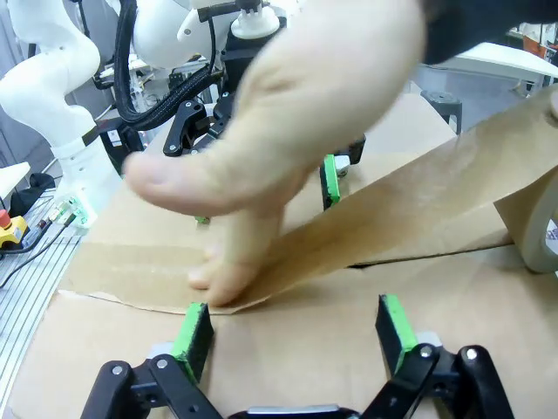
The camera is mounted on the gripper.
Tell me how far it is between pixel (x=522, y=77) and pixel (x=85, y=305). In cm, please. About 171.4 cm
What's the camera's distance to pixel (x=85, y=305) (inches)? About 11.7 in
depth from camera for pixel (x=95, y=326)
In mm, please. About 276 mm
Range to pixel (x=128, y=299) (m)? About 0.301 m
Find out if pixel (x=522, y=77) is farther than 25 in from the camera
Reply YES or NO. YES
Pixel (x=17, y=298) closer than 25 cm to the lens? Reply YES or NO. NO
